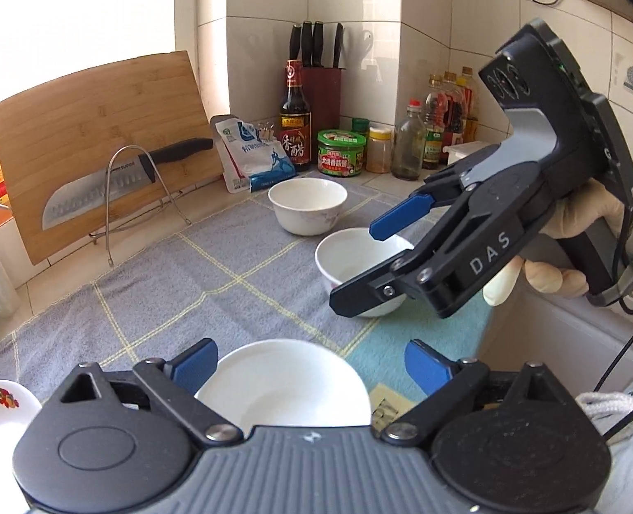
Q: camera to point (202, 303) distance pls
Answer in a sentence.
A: Point (202, 303) sits 0.314 m from the camera.
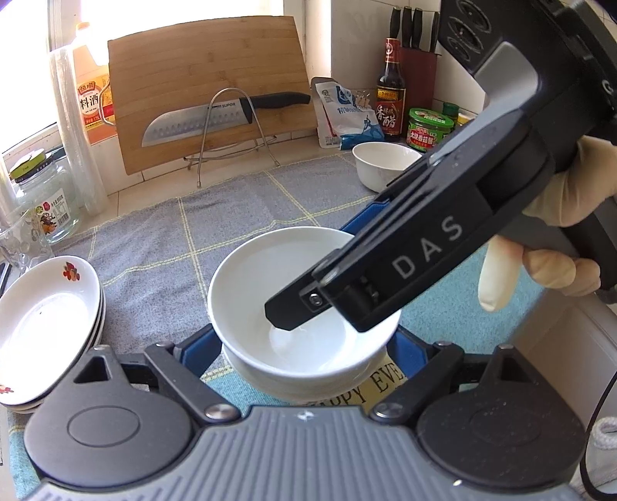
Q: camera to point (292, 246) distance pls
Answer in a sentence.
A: Point (292, 246) sits 0.196 m from the camera.
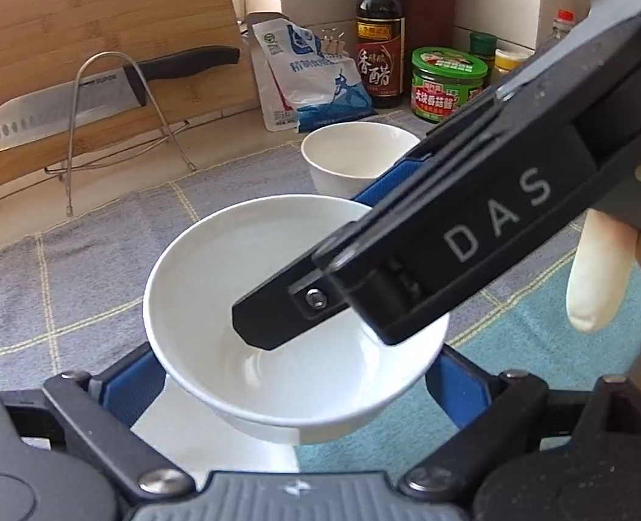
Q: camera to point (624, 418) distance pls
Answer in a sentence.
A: Point (624, 418) sits 0.078 m from the camera.
